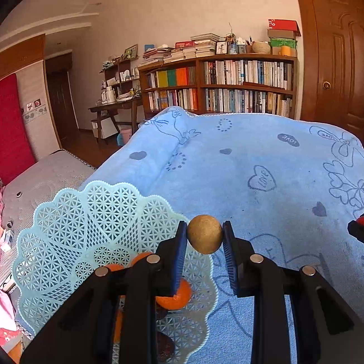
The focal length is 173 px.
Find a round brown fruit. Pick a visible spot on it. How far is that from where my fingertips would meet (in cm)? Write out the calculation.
Where the fingertips would meet: pixel (203, 228), depth ~ 13.1 cm
Round brown fruit: pixel (204, 237), depth ~ 10.8 cm
Forward = object depth - fingertip depth = 10.8 - 13.1 = -2.3 cm
Right of the fingertips ~ 0.1 cm
Down from the fingertips ~ 0.0 cm
Total distance = sqrt(forward**2 + right**2 + down**2) = sqrt((-2.3)**2 + 0.1**2 + 0.0**2) = 2.3 cm
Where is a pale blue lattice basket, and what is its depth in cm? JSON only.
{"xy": [74, 224], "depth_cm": 16.2}
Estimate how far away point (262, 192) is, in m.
0.291
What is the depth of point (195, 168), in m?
0.350
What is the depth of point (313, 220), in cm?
23.3
